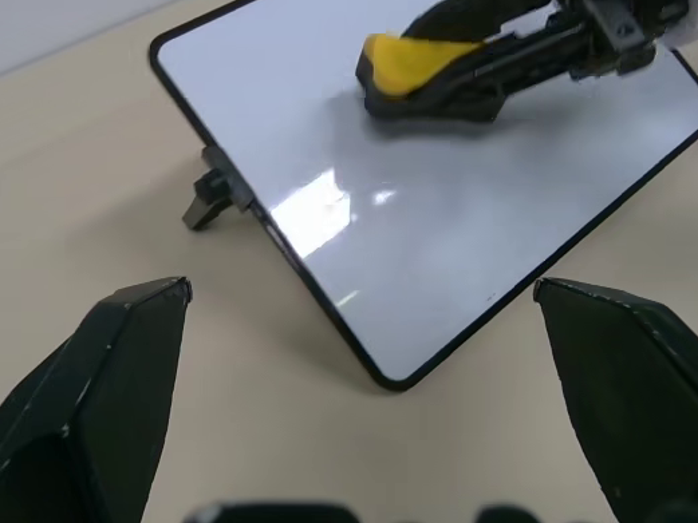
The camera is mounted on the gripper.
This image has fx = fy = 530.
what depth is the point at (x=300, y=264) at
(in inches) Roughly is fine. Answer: 9
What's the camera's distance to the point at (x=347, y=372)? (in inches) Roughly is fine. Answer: 10
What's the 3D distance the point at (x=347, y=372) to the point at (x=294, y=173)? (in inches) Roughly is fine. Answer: 4
